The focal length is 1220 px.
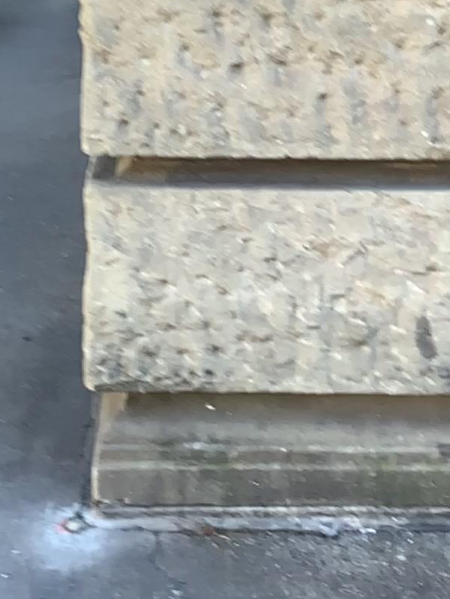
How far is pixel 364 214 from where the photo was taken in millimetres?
2451

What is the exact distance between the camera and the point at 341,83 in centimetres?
235

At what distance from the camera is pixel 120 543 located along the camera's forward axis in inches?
101

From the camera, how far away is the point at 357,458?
2.66 meters

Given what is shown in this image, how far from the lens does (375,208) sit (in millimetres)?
2449

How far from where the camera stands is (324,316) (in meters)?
2.52

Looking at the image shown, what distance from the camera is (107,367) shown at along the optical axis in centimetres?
253
